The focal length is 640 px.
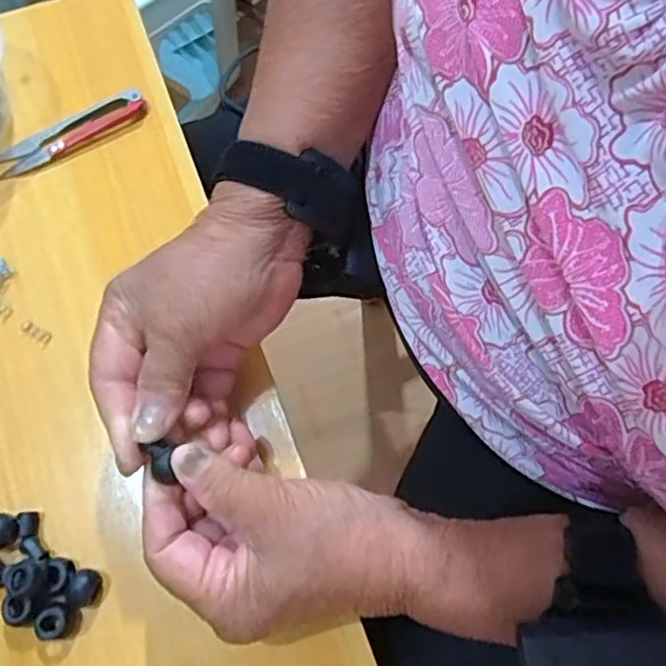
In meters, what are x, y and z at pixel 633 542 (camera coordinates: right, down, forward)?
(0.124, 0.086, 0.262)

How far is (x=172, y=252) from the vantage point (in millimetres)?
305

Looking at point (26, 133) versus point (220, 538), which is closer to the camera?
point (220, 538)

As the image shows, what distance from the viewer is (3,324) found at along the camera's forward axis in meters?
0.385

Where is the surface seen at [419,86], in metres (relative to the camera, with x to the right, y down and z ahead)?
(0.035, -0.100, 0.253)

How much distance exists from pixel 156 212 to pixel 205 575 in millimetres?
228

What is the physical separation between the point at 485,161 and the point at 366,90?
0.356ft

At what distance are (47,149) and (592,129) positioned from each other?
347 millimetres

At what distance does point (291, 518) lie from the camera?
278 millimetres

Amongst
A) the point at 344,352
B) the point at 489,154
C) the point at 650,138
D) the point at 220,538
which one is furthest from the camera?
the point at 344,352

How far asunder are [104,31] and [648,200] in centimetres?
39.4

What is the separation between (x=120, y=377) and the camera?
31.0 cm

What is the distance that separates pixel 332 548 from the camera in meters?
0.273

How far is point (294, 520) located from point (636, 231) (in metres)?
0.177

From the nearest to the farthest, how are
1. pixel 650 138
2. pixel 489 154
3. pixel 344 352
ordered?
pixel 650 138 < pixel 489 154 < pixel 344 352

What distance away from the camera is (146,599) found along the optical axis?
1.110ft

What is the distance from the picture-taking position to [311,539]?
0.273 m

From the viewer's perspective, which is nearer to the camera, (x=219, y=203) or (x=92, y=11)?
(x=219, y=203)

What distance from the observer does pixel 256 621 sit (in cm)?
28.1

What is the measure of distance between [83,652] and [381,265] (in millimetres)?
243

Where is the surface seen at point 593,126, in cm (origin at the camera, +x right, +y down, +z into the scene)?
(7.9, -6.3, 18.8)

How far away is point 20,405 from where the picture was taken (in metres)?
0.370

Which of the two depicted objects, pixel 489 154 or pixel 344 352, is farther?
pixel 344 352
